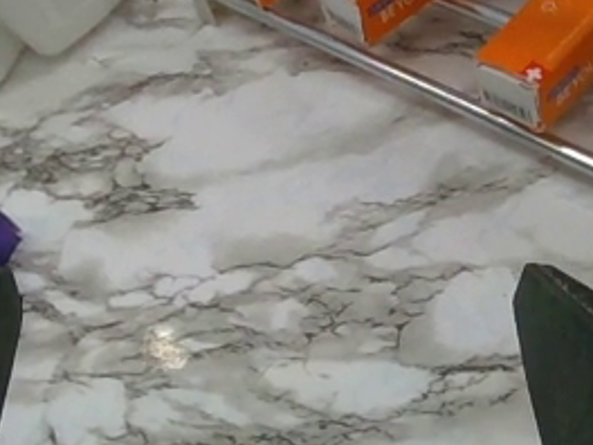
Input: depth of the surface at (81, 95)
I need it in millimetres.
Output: 554 mm
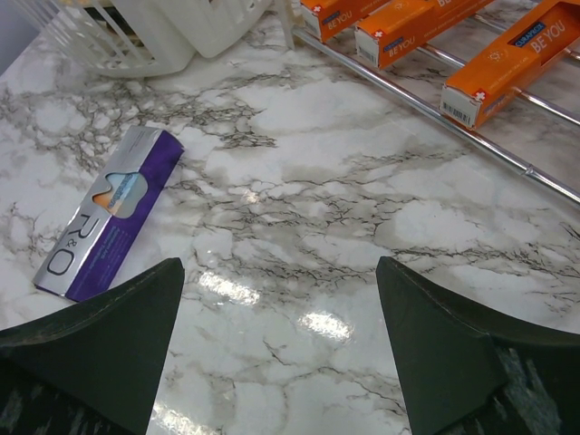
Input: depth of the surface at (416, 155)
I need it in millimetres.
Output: 324 mm
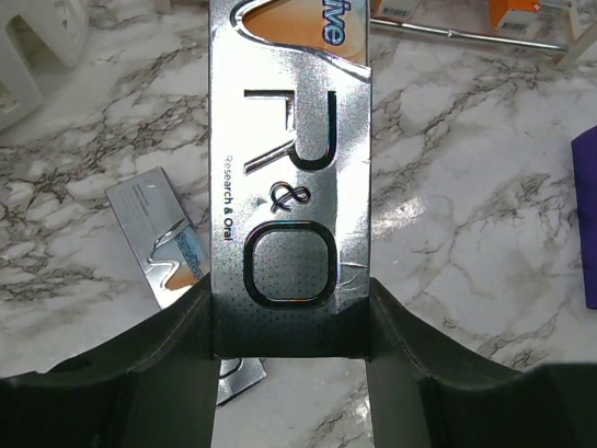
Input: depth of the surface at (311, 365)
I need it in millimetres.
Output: 359 mm
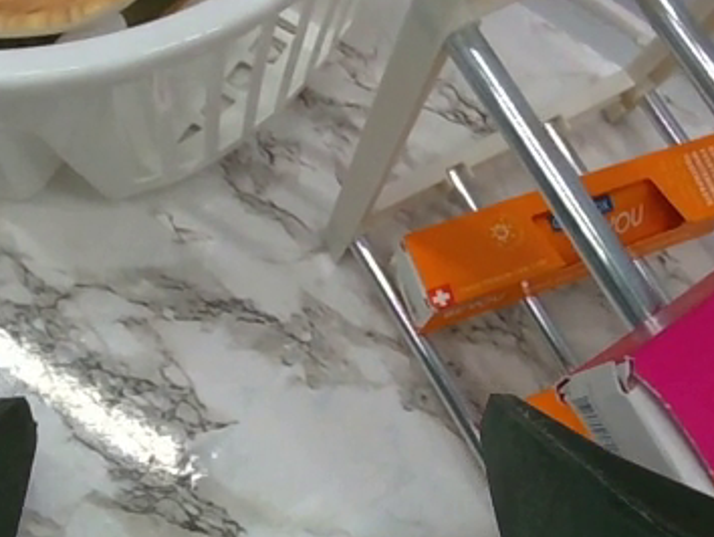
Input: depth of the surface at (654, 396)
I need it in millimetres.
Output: 153 mm
